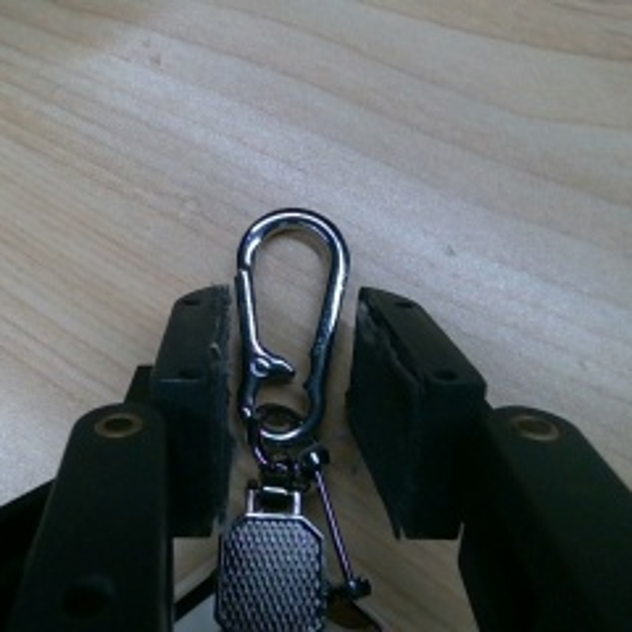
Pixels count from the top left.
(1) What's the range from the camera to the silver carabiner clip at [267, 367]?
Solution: about 3.7 in
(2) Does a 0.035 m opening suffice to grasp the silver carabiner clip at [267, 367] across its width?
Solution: yep
